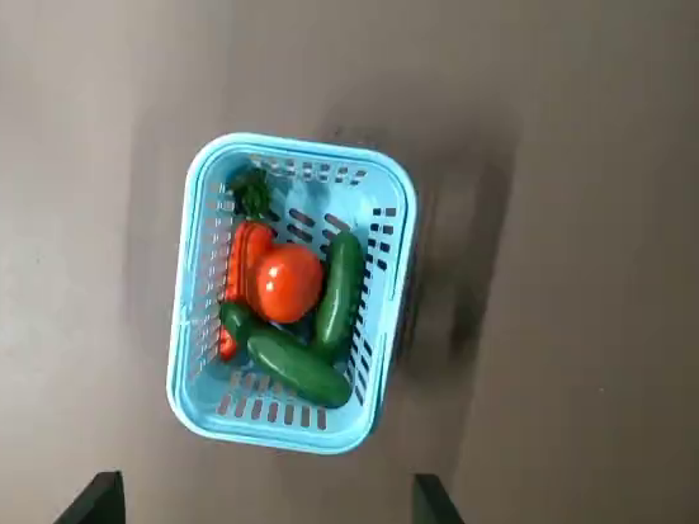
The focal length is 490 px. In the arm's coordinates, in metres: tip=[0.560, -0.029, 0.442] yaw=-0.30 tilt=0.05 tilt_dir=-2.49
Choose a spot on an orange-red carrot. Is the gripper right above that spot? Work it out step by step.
Orange-red carrot: pixel (241, 268)
Spot straight below the gripper: (302, 302)
Offset right in the picture ~ -0.067 m
Offset up in the picture ~ 0.035 m
Picture right, in the arm's axes = (cos(yaw), sin(yaw)) = (cos(-0.30), sin(-0.30)) = (0.955, -0.296)
Picture up, in the arm's axes = (-sin(yaw), cos(yaw)) = (0.296, 0.955)
Move = offset right * picture right + offset up * picture up = -0.067 * (0.955, -0.296) + 0.035 * (0.296, 0.955) = (-0.054, 0.053) m
New position = tip + move = (0.560, -0.029) + (-0.054, 0.053) = (0.506, 0.024) m
Length of the move = sqrt((-0.054)**2 + 0.053**2) = 0.076 m
Lined up (within 0.02 m)? 0.076 >= 0.02, so no
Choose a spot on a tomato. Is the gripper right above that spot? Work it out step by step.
Tomato: pixel (288, 282)
Spot straight below the gripper: (302, 302)
Offset right in the picture ~ -0.014 m
Offset up in the picture ~ 0.023 m
Picture right, in the arm's axes = (cos(yaw), sin(yaw)) = (cos(-0.30), sin(-0.30)) = (0.955, -0.296)
Picture up, in the arm's axes = (-sin(yaw), cos(yaw)) = (0.296, 0.955)
Move = offset right * picture right + offset up * picture up = -0.014 * (0.955, -0.296) + 0.023 * (0.296, 0.955) = (-0.007, 0.026) m
New position = tip + move = (0.560, -0.029) + (-0.007, 0.026) = (0.553, -0.003) m
Length of the move = sqrt((-0.007)**2 + 0.026**2) = 0.027 m
Lined up (within 0.02 m)? 0.027 >= 0.02, so no
